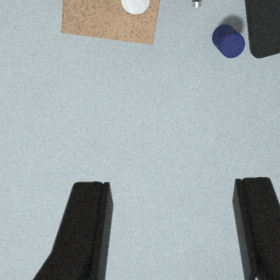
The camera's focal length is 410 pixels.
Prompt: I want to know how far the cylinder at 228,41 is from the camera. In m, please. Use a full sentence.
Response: Measured from the camera, the cylinder at 228,41 is 0.387m away.

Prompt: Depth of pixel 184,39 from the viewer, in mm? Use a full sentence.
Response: From the lens, pixel 184,39 is about 412mm away.

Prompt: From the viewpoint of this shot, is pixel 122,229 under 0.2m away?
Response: nope

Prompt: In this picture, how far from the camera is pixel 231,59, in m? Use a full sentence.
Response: Pixel 231,59 lies at roughly 0.430m from the camera.

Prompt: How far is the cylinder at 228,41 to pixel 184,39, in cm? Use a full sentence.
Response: The direct distance between the cylinder at 228,41 and pixel 184,39 works out to 4.8cm.

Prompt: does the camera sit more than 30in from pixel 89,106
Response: nope

